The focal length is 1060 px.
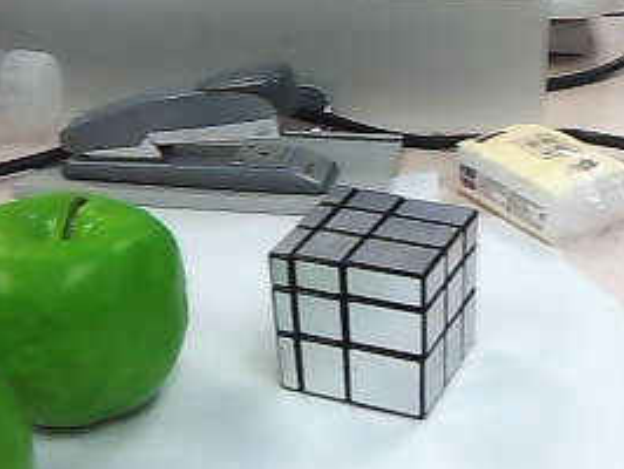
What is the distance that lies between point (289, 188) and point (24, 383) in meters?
0.209

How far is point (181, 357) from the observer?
1.348 ft

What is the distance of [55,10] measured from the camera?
0.609 m

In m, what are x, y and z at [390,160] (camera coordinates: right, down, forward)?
(0.041, -0.039, 0.556)

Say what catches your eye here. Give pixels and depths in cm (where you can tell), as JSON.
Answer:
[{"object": "silver mirror cube", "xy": [371, 303]}, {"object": "stapler", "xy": [195, 132], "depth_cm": 53.4}]

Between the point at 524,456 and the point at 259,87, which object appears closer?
the point at 524,456

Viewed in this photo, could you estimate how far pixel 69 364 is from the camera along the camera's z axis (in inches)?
13.54

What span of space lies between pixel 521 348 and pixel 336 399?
0.076 m

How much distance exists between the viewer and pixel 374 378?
0.365 m

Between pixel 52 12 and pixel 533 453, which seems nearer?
pixel 533 453

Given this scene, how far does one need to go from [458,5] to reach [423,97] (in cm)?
5.5

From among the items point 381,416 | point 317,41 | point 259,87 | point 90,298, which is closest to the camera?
point 90,298

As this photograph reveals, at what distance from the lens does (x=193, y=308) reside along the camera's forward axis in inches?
17.45

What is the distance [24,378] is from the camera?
34.5cm

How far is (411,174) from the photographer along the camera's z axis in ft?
1.799

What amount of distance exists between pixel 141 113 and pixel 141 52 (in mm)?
87

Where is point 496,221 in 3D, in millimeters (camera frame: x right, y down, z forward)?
(87, -6, 498)

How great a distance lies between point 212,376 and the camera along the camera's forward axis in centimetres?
39.8
